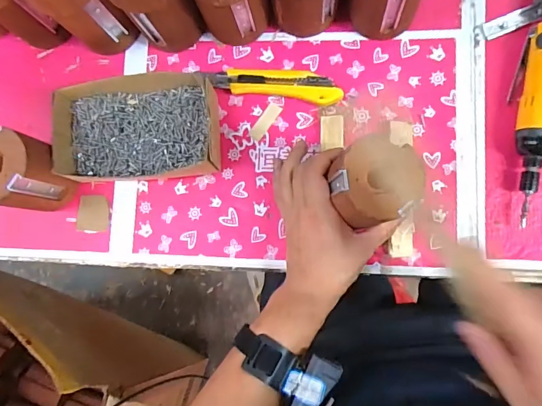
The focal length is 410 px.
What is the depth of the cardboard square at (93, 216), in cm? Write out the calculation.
Edges: (93, 195), (93, 232)
True span across the line of sight ≈ 4.6 cm
Span in pixels = 232 − 195 = 37 px
Distance = focal length × true span / span in pixels = 410 × 4.6 / 37 = 51.0 cm
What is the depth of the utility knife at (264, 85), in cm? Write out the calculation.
Edges: (201, 73), (344, 92)
True span across the line of sight ≈ 16.9 cm
Span in pixels = √((344 − 201)² + (92 − 73)²) = 144 px
Distance = focal length × true span / span in pixels = 410 × 16.9 / 144 = 48.1 cm
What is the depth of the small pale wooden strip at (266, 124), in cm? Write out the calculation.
Edges: (278, 104), (252, 139)
True span across the line of sight ≈ 5.2 cm
Span in pixels = √((278 − 252)² + (139 − 104)²) = 44 px
Distance = focal length × true span / span in pixels = 410 × 5.2 / 44 = 48.5 cm
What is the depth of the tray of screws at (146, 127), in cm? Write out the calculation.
Edges: (52, 129), (219, 123)
True span across the line of sight ≈ 19.4 cm
Span in pixels = √((219 − 52)² + (129 − 123)²) = 167 px
Distance = focal length × true span / span in pixels = 410 × 19.4 / 167 = 47.6 cm
